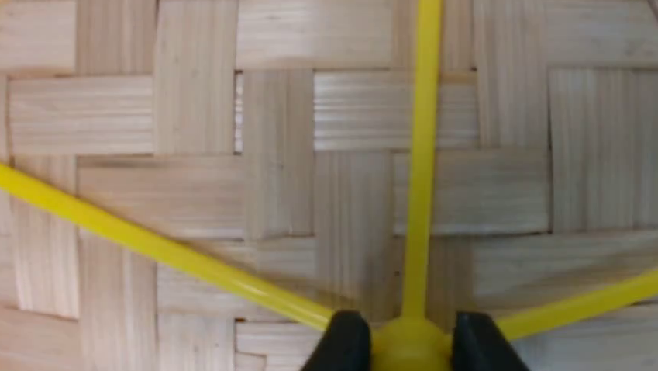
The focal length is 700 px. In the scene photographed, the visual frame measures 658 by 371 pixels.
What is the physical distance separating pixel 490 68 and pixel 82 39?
2.76 inches

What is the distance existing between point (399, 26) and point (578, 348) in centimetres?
6.5

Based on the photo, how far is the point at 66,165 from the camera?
5.00 inches

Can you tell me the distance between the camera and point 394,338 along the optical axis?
10.8cm

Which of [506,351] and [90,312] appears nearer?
[506,351]

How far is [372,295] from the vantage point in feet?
0.396

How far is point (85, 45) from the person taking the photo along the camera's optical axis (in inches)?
4.93

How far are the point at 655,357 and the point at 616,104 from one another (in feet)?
0.154

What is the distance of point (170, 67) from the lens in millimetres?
123

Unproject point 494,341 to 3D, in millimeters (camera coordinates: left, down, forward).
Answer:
(-24, 23, 101)

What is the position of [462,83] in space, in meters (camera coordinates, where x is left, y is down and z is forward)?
(-0.023, -0.018, 0.119)

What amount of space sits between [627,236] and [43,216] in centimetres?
10.3

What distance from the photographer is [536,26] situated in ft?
0.385

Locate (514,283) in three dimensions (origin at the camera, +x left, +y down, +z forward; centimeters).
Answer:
(-3.2, 1.7, 12.0)

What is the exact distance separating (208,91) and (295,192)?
0.074 feet

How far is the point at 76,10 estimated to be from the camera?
0.412ft

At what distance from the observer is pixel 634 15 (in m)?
0.117

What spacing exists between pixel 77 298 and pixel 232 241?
30 mm

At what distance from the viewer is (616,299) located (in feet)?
0.395
